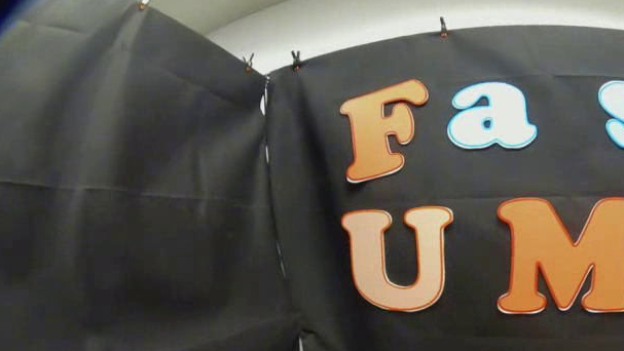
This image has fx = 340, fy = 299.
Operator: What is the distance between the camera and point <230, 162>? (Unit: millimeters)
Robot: Estimated at 1013 millimeters.
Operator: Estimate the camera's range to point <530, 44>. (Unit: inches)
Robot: About 30.0 inches.
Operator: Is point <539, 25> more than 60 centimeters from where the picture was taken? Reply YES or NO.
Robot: YES
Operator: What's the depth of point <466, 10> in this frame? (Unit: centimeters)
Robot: About 95.7 centimeters.
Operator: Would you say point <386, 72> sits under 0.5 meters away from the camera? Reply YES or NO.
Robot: NO
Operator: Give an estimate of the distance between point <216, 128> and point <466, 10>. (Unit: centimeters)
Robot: I get 93.8 centimeters.
